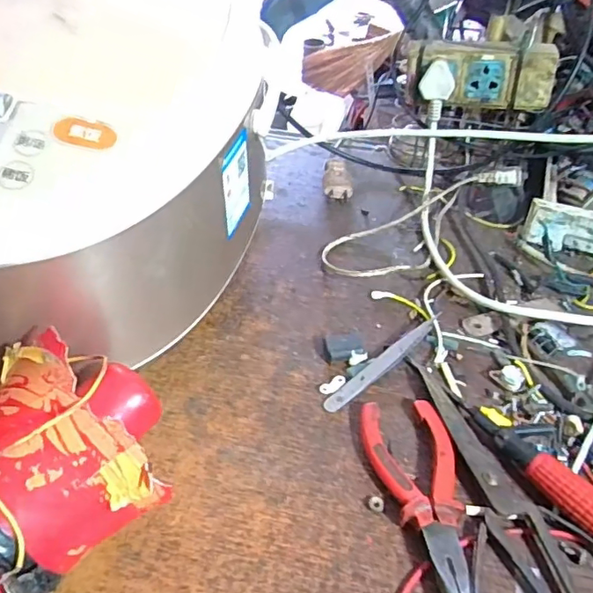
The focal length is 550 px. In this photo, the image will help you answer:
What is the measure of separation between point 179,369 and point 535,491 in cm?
25.1

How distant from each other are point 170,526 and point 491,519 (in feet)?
0.610

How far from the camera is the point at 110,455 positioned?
257 millimetres

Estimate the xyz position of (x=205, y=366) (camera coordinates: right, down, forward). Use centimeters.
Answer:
(-6.7, 5.2, 41.0)

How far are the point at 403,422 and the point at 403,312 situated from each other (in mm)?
108

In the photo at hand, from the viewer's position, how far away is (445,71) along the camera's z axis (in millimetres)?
511

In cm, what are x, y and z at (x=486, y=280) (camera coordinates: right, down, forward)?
(16.9, -1.4, 49.1)

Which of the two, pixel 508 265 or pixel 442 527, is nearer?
pixel 442 527

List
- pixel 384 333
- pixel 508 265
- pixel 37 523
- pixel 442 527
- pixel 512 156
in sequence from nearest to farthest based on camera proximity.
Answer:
pixel 37 523, pixel 442 527, pixel 384 333, pixel 508 265, pixel 512 156

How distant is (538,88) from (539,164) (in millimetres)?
89

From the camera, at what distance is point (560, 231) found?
510 mm

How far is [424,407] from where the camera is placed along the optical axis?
0.373 meters

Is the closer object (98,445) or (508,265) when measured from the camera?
(98,445)

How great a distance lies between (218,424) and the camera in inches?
14.62

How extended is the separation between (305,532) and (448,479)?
0.091 meters

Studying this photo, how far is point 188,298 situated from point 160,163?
98 millimetres

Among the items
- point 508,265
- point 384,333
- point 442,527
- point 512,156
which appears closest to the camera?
point 442,527

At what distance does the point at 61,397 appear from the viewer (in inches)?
10.06

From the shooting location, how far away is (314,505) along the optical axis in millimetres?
333

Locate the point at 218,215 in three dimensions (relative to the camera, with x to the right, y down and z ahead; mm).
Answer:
(-52, -55, 372)

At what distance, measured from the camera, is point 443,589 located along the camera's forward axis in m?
0.290

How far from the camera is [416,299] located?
469 millimetres
